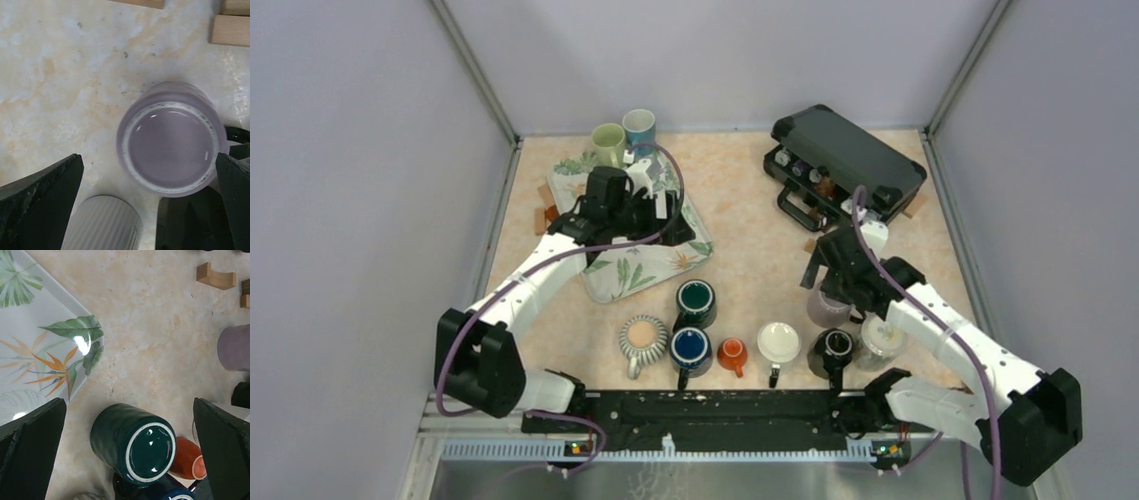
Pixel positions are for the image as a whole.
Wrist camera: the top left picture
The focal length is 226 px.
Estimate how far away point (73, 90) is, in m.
0.251
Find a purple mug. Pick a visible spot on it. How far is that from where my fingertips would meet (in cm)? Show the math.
Where the fingertips would meet: at (148, 157), depth ≈ 14.9 cm
Purple mug: at (168, 140), depth ≈ 16.2 cm
Forward = object depth - fingertip depth = 16.2 - 14.9 = 1.3 cm
Right of the fingertips ≈ 1.4 cm
Down from the fingertips ≈ -1.0 cm
Total distance = sqrt(forward^2 + right^2 + down^2) = sqrt(1.3^2 + 1.4^2 + (-1.0)^2) = 2.2 cm
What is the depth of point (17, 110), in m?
0.264
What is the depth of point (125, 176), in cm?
26.9
